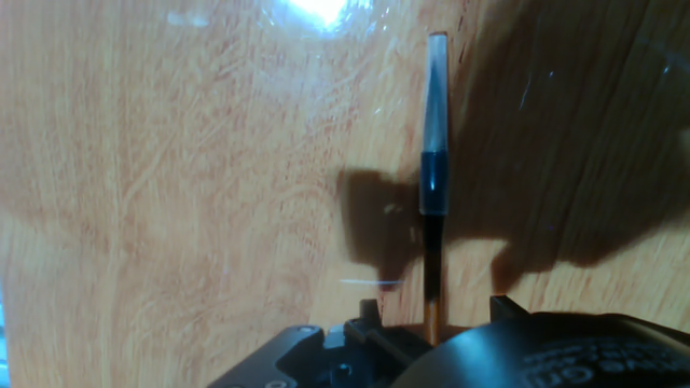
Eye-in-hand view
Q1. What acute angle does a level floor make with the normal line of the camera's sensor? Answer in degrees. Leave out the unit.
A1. 64

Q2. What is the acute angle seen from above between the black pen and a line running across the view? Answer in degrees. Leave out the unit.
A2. 86

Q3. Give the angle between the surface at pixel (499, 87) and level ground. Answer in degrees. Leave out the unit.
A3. 0

